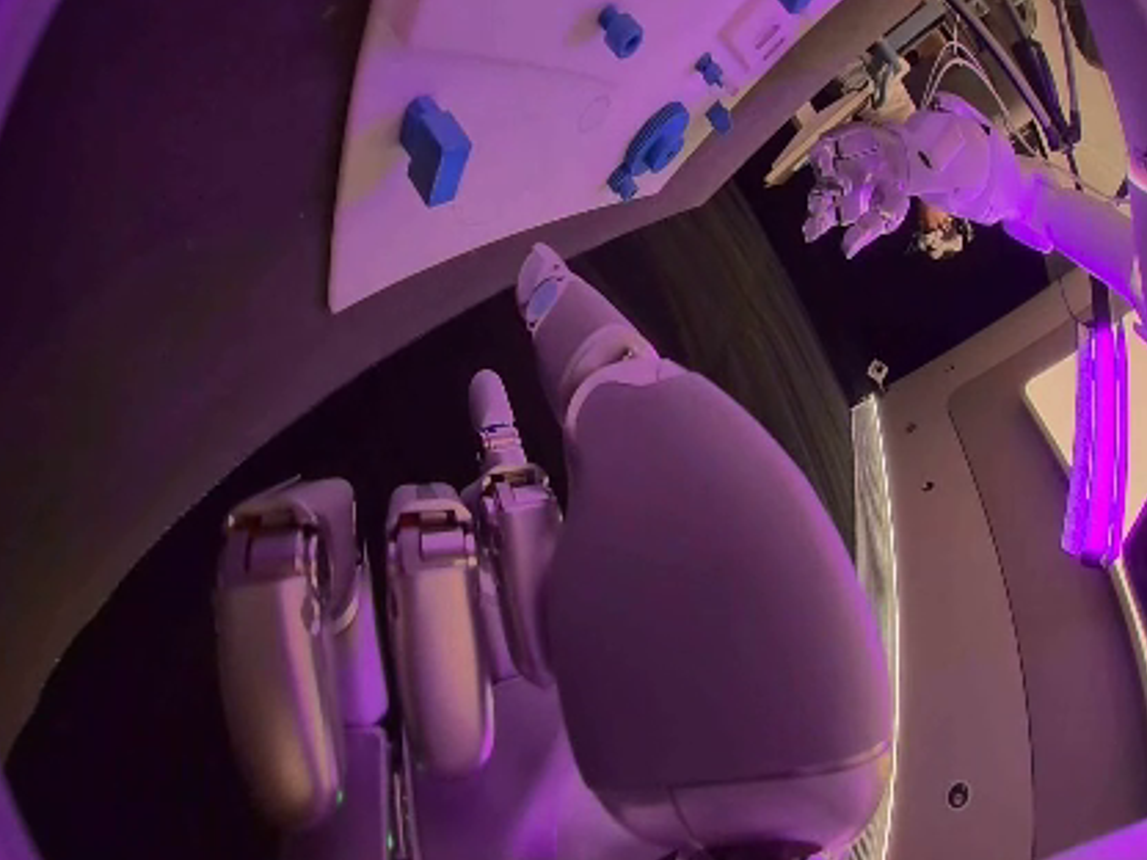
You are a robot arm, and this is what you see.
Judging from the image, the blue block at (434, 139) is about 1.2 inches long.
